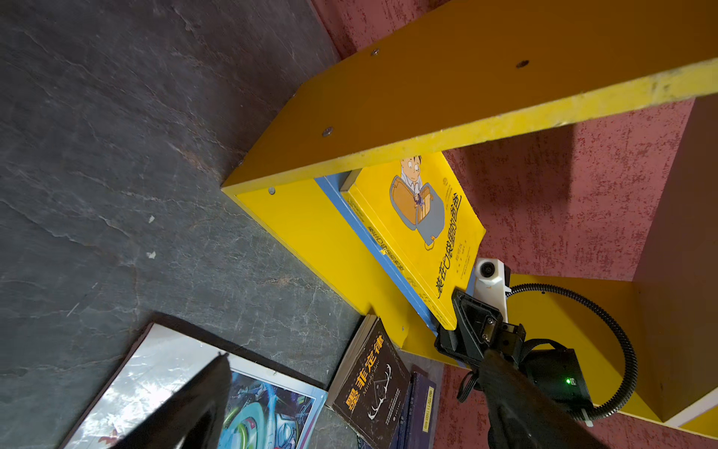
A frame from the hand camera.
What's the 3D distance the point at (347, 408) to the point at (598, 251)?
699 millimetres.
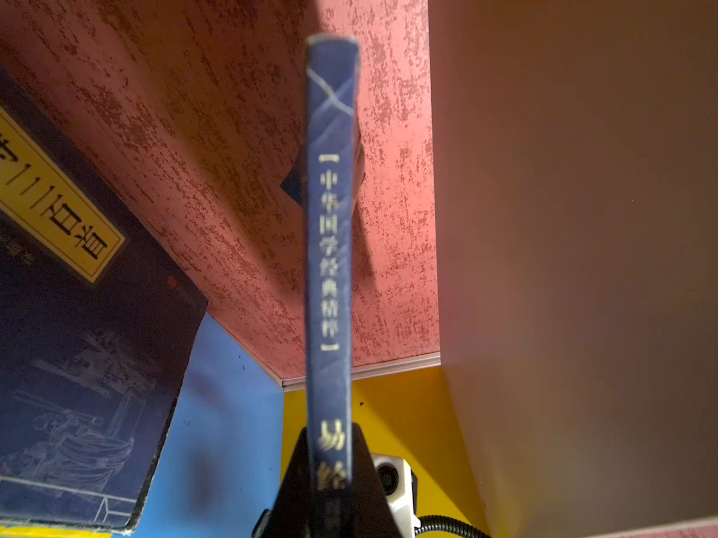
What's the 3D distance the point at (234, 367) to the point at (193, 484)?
123 millimetres.
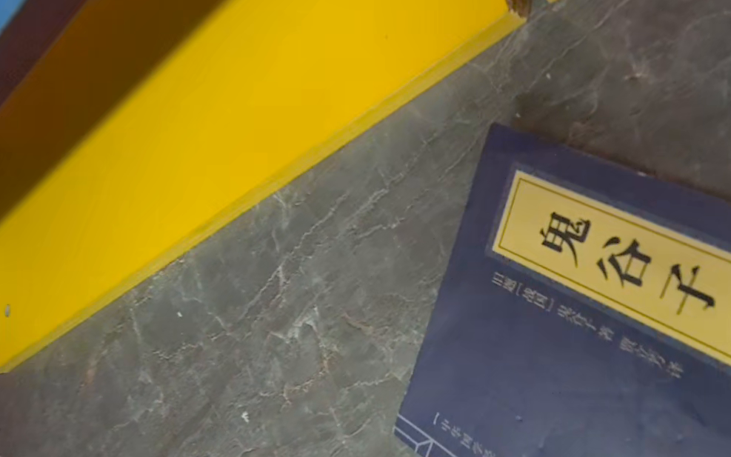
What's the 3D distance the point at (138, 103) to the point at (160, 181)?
52 millimetres.
